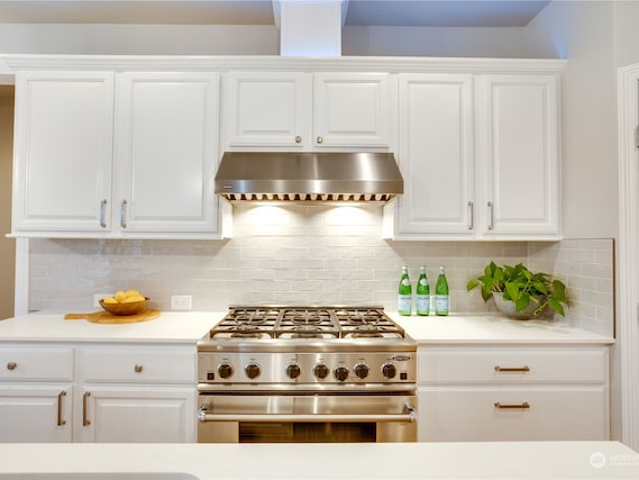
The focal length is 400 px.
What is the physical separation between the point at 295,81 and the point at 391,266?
1258 millimetres

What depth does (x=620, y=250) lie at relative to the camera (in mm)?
1923

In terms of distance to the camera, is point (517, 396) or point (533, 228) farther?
point (533, 228)

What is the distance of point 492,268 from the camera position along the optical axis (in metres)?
2.35

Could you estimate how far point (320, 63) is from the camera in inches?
88.2

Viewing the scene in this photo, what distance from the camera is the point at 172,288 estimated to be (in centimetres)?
254

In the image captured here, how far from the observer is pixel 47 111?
86.7 inches

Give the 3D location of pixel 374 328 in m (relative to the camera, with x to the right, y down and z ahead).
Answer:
(0.27, 0.44, 2.00)

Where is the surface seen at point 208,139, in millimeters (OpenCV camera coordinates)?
(-619, -556, 2217)

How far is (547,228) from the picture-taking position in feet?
7.49

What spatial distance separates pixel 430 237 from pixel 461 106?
0.76m

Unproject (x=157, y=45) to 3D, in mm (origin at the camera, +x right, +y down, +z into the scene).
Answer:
(-1059, -1272, 2605)

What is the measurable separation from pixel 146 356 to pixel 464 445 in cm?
153

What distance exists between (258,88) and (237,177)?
561 mm

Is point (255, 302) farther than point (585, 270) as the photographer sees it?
Yes

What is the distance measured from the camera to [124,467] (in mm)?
751

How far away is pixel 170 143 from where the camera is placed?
2210 millimetres

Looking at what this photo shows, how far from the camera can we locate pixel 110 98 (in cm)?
222

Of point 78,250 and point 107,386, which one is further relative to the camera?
point 78,250

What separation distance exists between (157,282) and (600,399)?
249cm

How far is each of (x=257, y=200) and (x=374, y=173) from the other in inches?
30.1
